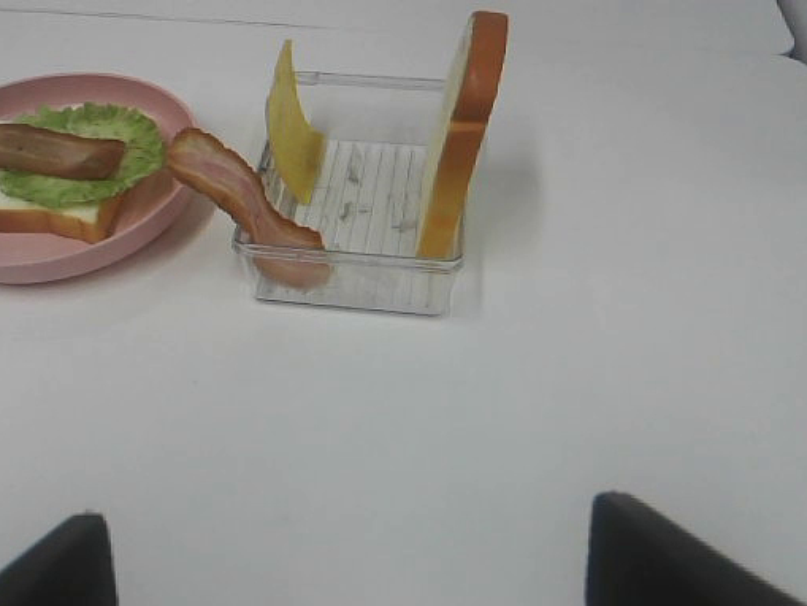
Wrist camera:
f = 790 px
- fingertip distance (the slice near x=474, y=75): 362 mm.
